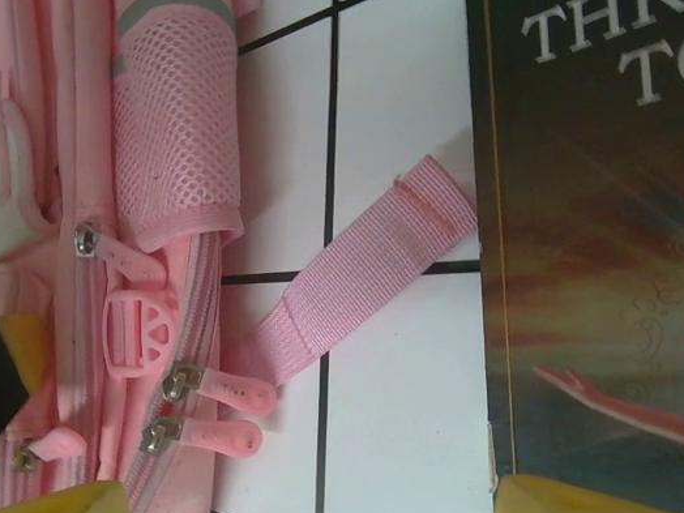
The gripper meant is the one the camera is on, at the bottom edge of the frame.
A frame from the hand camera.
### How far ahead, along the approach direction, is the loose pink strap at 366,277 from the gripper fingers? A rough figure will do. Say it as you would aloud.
four inches

